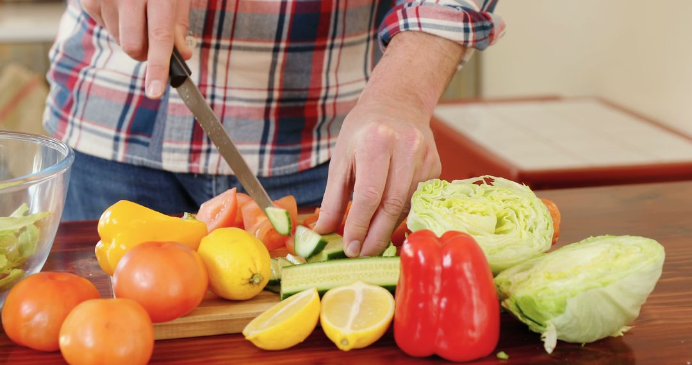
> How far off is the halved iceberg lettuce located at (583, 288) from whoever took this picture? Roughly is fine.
Around 0.90 meters
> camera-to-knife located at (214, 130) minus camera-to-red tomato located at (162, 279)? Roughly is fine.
Around 0.17 meters
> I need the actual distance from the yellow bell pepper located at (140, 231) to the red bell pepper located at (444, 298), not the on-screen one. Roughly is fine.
Around 0.27 meters
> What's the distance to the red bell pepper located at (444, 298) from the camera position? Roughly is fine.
Around 0.91 meters
